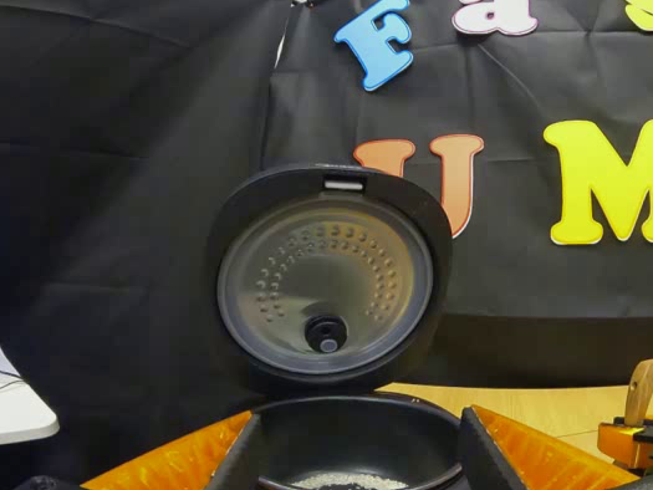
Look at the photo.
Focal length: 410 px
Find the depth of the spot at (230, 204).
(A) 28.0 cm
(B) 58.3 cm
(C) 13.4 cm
(A) 28.0 cm
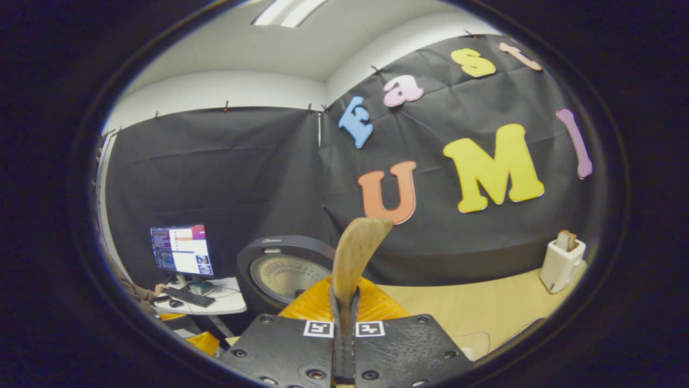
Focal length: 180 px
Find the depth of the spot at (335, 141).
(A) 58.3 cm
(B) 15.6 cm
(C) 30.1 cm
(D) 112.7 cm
(D) 112.7 cm
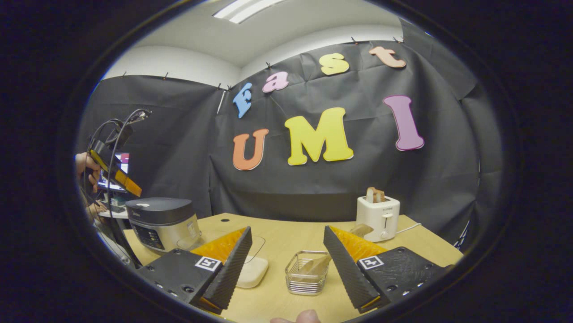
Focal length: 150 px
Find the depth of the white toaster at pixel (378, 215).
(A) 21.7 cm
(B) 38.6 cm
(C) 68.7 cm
(B) 38.6 cm
